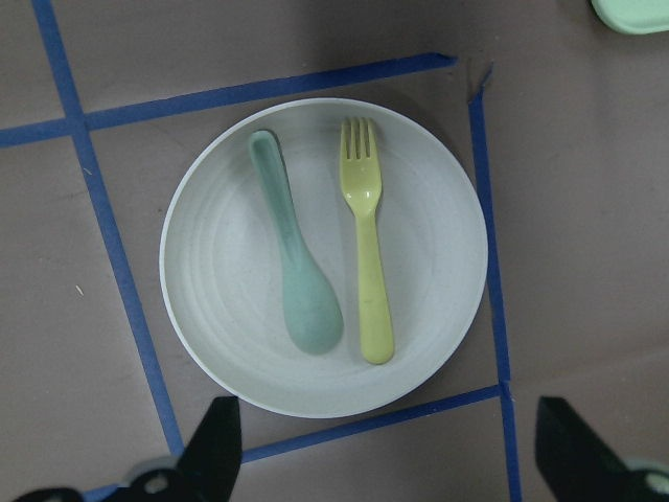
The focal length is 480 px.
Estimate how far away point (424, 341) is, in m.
0.35
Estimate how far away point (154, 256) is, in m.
0.30
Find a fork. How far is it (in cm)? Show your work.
Pixel: (359, 156)
Opposite edges: (355, 118), (375, 363)
Span in the image = √((375 − 355)² + (363 − 118)²) = 246 px
True span ≈ 15.8 cm
Depth = focal length × true span / span in the image = 480 × 15.8 / 246 = 30.8 cm
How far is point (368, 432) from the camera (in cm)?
35.4
